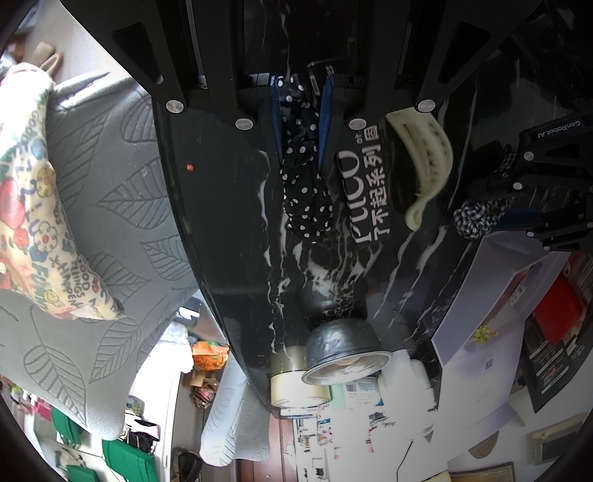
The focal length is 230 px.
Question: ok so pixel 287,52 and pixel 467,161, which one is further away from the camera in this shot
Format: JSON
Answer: {"result": "pixel 467,161"}

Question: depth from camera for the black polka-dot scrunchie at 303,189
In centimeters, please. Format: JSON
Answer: {"result_cm": 11.4}

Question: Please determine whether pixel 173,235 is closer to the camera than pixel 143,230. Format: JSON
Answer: {"result": false}

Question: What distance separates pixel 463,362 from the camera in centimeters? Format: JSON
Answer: {"result_cm": 25.6}

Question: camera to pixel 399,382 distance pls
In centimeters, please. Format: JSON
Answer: {"result_cm": 27.1}

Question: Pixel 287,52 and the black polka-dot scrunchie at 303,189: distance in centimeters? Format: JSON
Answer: {"result_cm": 7.7}

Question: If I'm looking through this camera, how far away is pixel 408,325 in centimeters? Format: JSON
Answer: {"result_cm": 26.3}

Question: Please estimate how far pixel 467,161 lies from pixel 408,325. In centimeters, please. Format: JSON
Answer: {"result_cm": 22.2}

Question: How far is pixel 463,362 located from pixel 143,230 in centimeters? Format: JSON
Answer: {"result_cm": 52.8}

